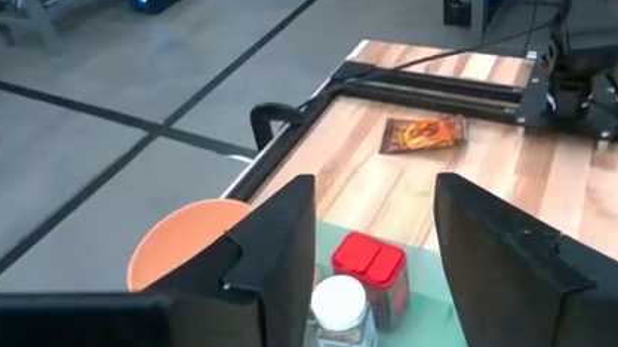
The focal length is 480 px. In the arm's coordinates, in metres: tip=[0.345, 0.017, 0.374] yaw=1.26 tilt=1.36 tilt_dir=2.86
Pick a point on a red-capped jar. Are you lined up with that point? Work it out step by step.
Red-capped jar: at (369, 272)
Where the gripper would land if it went straight down: below the picture
Offset right in the picture ≈ -0.021 m
Offset up in the picture ≈ 0.215 m
Picture right, in the arm's axes = (cos(yaw), sin(yaw)) = (cos(1.26), sin(1.26)) = (0.306, 0.952)
Picture up, in the arm's axes = (-sin(yaw), cos(yaw)) = (-0.952, 0.306)
Move = offset right * picture right + offset up * picture up = -0.021 * (0.306, 0.952) + 0.215 * (-0.952, 0.306) = (-0.211, 0.046) m
Goal = tip + move = (0.345, 0.017) + (-0.211, 0.046) = (0.134, 0.063) m
Length of the move = sqrt((-0.211)^2 + 0.046^2) = 0.216 m
Lined up (within 0.02 m)? 0.216 >= 0.02, so no
